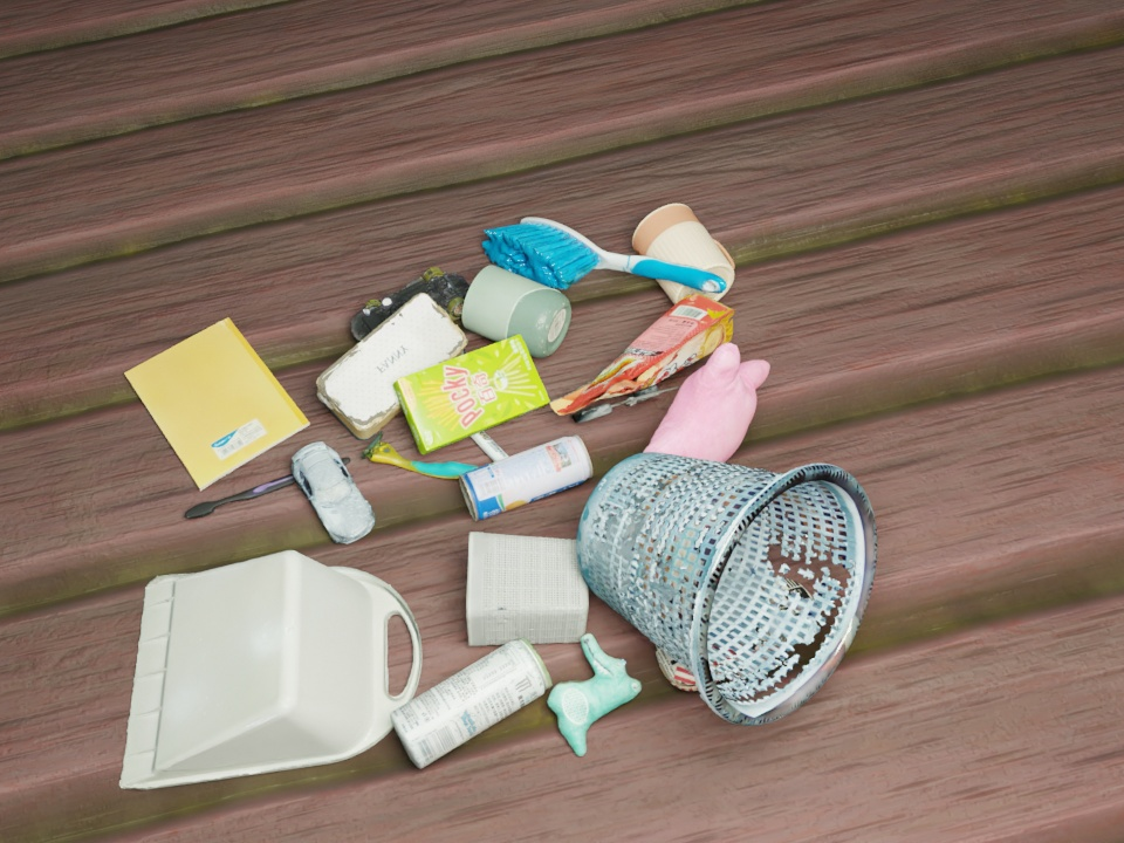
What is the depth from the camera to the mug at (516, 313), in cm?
126.2
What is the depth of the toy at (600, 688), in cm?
100.8
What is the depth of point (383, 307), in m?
1.271
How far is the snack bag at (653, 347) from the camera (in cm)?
116.5
